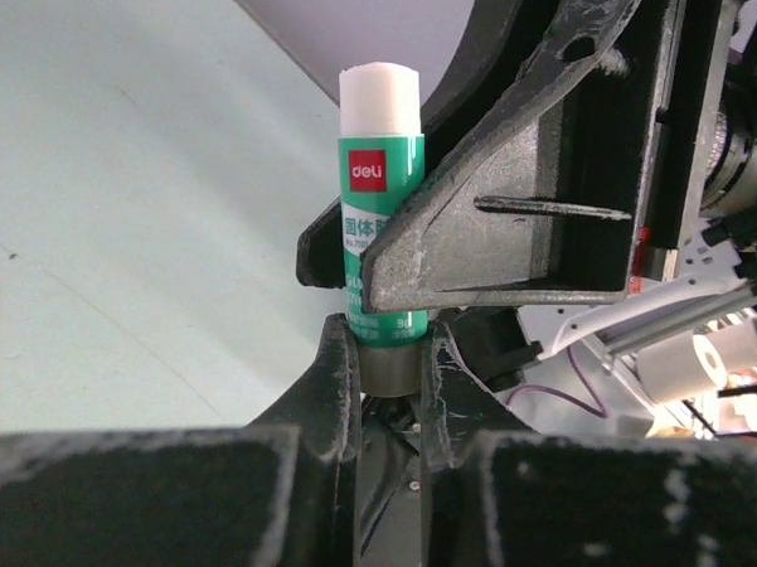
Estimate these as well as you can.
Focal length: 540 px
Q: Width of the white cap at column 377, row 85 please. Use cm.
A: 1.8
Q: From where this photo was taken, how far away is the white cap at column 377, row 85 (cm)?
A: 11.8
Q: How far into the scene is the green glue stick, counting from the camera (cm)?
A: 12.0
